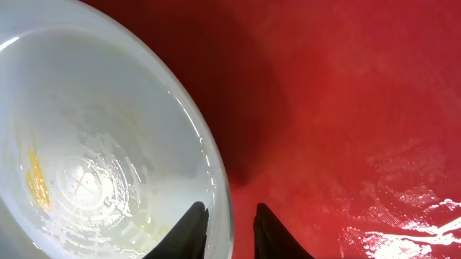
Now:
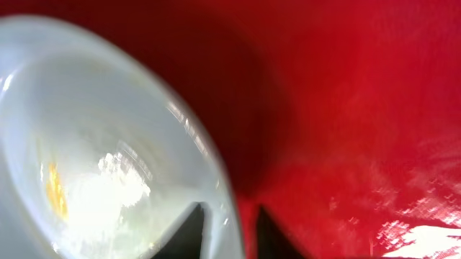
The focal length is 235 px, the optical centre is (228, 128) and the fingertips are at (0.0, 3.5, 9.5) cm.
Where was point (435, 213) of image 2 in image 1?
[383, 218]
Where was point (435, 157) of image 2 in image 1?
[380, 170]
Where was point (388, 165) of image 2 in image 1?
[345, 176]
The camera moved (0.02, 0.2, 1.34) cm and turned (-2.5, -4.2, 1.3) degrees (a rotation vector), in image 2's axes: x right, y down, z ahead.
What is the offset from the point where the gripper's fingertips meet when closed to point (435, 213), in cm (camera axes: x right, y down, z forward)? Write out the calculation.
In image 1: (383, 218)
Lens distortion: small
With the camera's turn undone = (383, 218) rotated by (2.5, 4.2, -1.3) degrees = (408, 207)
Parallax in x = 408 - 435 = -27 px
Pixels from centre = 408 - 228 = 180 px
Depth = (focal length · move right - pixels from centre · move ahead) / parallax = (235 · 0.02 - 180 · 1.34) / (-27) = (4.7 - 241.2) / (-27) = -236.5 / (-27) = 8.8 cm
Right of the camera = (x - centre x) · depth / focal length = (435 - 228) · 8.8 / 235 = 7.8 cm
Down from the camera = (y - centre y) · depth / focal length = (213 - 128) · 8.8 / 235 = 3.2 cm
Offset = (right, down, depth) - fingertips = (7.8, 3.2, 8.8) - (0.0, 3.5, 9.5) = (7.8, -0.3, -0.7) cm
Between the fingers? no
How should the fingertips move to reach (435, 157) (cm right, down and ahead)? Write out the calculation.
In image 1: (380, 170)
Lens distortion: small
With the camera's turn undone = (380, 170) rotated by (2.5, 4.2, -1.3) degrees = (405, 158)
Parallax in x = 405 - 435 = -30 px
Pixels from centre = 405 - 228 = 177 px
Depth = (focal length · move right - pixels from centre · move ahead) / parallax = (235 · 0.02 - 177 · 1.34) / (-30) = (4.7 - 237.18) / (-30) = -232.48 / (-30) = 7.7 cm
Right of the camera = (x - centre x) · depth / focal length = (435 - 228) · 7.7 / 235 = 6.8 cm
Down from the camera = (y - centre y) · depth / focal length = (157 - 128) · 7.7 / 235 = 1.0 cm
Offset = (right, down, depth) - fingertips = (6.8, 1.0, 7.7) - (0.0, 3.5, 9.5) = (6.8, -2.5, -1.8) cm
Between the fingers? no
